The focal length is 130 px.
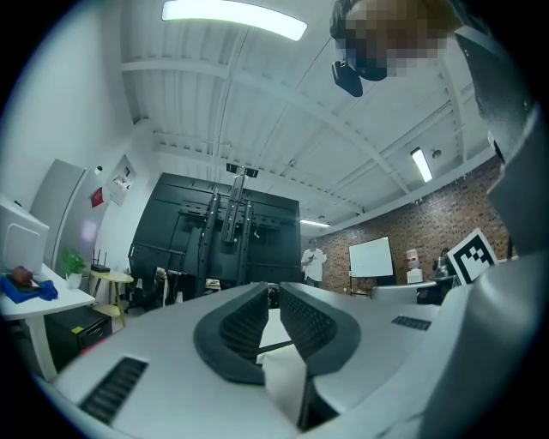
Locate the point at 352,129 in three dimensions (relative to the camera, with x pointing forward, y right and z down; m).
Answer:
(1.553, 1.156, -1.313)

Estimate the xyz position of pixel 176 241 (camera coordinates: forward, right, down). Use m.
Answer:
(0.696, -0.619, 0.151)

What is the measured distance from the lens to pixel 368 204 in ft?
12.03

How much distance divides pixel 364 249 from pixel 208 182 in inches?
147.42

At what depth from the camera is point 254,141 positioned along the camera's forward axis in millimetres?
1961

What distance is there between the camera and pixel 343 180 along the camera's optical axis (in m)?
2.74

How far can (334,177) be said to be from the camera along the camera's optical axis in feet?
8.72

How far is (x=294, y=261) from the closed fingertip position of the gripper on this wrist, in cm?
88.2

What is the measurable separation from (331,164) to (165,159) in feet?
11.31

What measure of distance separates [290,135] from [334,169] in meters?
1.21

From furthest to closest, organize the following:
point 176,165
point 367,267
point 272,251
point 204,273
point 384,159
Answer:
1. point 367,267
2. point 176,165
3. point 384,159
4. point 272,251
5. point 204,273

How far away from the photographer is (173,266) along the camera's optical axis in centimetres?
62.8

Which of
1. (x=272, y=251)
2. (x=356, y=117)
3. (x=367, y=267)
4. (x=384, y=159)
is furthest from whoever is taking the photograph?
(x=367, y=267)

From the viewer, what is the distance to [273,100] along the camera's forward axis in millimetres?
1334

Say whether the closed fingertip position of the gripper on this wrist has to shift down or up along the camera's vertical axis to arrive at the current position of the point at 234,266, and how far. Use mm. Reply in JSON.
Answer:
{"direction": "down", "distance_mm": 241}

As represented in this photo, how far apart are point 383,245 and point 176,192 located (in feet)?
12.60

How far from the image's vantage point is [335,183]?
285.0 centimetres

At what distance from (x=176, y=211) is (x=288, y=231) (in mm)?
841

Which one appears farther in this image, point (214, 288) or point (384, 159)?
point (384, 159)

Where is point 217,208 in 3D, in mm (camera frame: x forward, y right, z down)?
(763, -354, -54)

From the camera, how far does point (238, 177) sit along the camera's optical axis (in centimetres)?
92.2

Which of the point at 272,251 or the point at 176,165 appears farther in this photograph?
the point at 176,165

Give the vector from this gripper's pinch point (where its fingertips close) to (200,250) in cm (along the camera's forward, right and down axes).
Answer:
(52.1, -40.8, 12.6)

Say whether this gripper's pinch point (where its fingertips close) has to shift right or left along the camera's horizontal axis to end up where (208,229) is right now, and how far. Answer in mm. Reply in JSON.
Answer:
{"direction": "left", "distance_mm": 378}

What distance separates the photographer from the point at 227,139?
1896 millimetres

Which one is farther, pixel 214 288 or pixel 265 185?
pixel 265 185

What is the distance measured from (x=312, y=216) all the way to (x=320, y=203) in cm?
101.5
